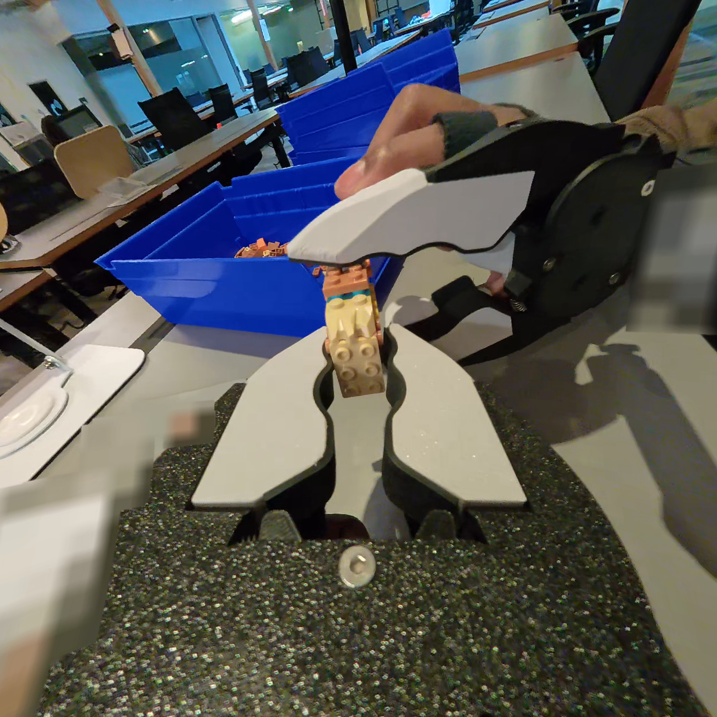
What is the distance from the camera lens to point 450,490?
0.215 feet

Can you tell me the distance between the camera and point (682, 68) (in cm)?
279.9

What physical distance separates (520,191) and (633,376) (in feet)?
0.556

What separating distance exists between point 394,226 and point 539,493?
9.2 centimetres

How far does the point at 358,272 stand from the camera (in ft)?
0.374

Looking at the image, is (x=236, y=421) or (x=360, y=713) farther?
(x=236, y=421)

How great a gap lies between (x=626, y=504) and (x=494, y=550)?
16.6cm

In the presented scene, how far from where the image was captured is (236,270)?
26.0 cm

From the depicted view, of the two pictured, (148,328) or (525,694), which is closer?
(525,694)

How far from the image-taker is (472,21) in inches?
176.28

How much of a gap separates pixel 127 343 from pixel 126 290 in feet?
6.543

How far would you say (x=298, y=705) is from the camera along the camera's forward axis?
3.8cm

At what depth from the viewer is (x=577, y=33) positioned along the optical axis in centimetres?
160.2

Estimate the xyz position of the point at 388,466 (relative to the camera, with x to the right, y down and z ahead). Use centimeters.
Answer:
(0.7, 2.5, 7.4)

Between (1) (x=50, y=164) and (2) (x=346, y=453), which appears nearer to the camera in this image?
(2) (x=346, y=453)

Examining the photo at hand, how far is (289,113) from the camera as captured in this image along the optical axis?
60.6 cm

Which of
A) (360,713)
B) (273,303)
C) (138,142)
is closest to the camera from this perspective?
(360,713)

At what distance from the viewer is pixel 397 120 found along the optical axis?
14.2 cm

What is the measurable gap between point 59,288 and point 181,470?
2.072 metres

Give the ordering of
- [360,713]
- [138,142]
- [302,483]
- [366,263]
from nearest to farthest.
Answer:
[360,713] < [302,483] < [366,263] < [138,142]

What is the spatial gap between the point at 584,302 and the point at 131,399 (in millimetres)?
400

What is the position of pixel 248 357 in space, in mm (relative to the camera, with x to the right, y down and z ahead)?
(-115, -2, 329)

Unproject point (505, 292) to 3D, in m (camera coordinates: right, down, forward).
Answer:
(0.075, -0.034, 0.159)
